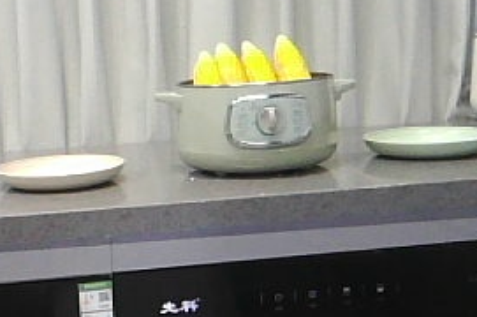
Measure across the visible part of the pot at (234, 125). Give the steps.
Real span ≈ 24.8 cm
Opposite edges: (177, 130), (335, 119)
Apparent span = √((335 - 177)² + (130 - 119)²) = 158 px
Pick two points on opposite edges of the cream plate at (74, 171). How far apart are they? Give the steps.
Real span ≈ 17.0 cm
Opposite edges: (1, 177), (120, 168)
Apparent span = √((120 - 1)² + (177 - 168)²) = 119 px
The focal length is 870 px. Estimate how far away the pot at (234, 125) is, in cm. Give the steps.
Distance = focal length · real span / apparent span = 870 · 24.8 / 158 = 136.6 cm
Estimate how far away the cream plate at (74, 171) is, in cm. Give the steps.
Distance = focal length · real span / apparent span = 870 · 17.0 / 119 = 124.3 cm
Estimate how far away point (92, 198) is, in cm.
117.6
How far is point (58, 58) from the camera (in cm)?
169.4
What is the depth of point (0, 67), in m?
1.693
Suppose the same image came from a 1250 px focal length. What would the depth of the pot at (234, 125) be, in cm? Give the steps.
Distance = focal length · real span / apparent span = 1250 · 24.8 / 158 = 196.2 cm
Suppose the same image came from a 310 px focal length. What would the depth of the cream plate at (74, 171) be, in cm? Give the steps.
Distance = focal length · real span / apparent span = 310 · 17.0 / 119 = 44.3 cm
